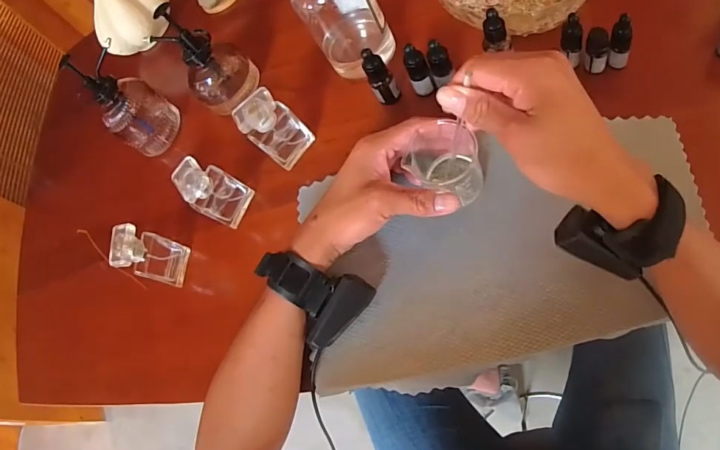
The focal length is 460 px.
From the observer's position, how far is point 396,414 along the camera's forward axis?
577 mm

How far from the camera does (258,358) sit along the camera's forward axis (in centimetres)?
36.5

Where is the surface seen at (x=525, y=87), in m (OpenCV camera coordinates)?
(0.092, -0.080, 0.239)

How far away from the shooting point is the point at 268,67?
54.9cm

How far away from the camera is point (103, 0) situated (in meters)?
0.570

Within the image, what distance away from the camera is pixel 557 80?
230 mm

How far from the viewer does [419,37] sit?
47.7 centimetres

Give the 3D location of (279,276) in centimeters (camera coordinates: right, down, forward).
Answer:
(-6.7, 4.1, 36.9)

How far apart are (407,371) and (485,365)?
6.9 cm

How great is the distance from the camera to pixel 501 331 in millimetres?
363

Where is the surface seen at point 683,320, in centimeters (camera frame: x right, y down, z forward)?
(23.6, 7.3, 26.9)

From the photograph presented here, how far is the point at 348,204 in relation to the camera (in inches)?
13.99

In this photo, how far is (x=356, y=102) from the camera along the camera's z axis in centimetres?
49.0

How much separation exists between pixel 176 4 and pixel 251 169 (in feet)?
1.247

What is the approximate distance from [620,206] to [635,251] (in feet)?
0.112
